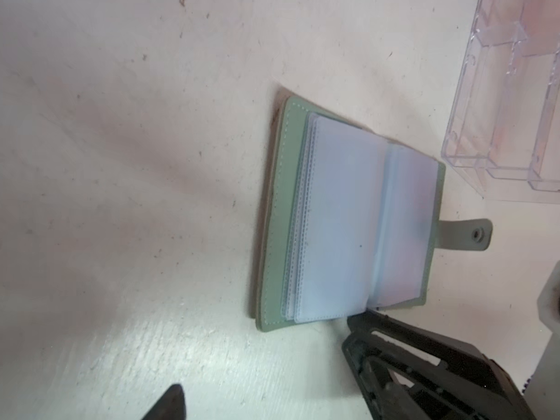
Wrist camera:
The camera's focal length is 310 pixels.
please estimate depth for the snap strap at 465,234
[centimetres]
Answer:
23.7 cm
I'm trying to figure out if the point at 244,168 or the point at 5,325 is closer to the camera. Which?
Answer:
The point at 5,325
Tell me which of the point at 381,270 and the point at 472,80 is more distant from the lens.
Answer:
The point at 472,80
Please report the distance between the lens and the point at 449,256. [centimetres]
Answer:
26.9 cm
